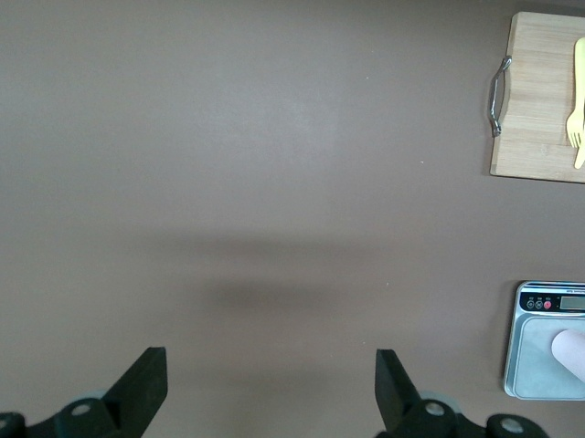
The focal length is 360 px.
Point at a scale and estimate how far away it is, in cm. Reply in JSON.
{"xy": [549, 307], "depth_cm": 57.7}
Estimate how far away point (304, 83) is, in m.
0.521
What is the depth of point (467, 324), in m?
0.592
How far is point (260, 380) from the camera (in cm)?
58.3
